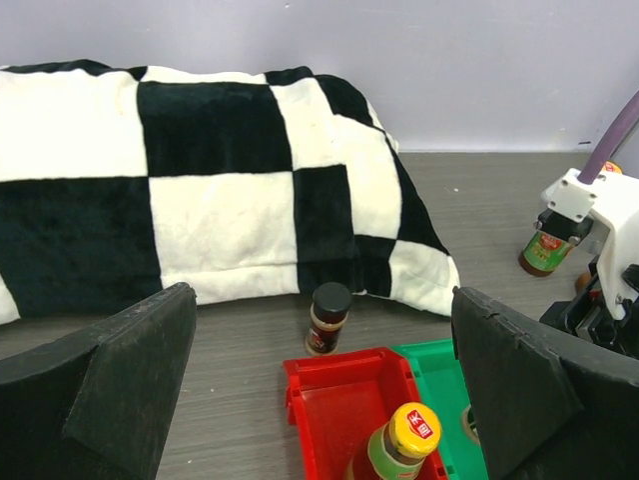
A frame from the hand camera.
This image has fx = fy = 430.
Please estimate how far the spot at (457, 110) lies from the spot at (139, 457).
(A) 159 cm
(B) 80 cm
(B)
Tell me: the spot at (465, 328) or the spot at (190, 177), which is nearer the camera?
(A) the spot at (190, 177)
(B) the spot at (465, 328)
(B)
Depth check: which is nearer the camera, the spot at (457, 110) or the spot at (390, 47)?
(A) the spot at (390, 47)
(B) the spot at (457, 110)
(A)
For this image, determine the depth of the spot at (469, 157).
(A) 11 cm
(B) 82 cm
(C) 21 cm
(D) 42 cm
(B)
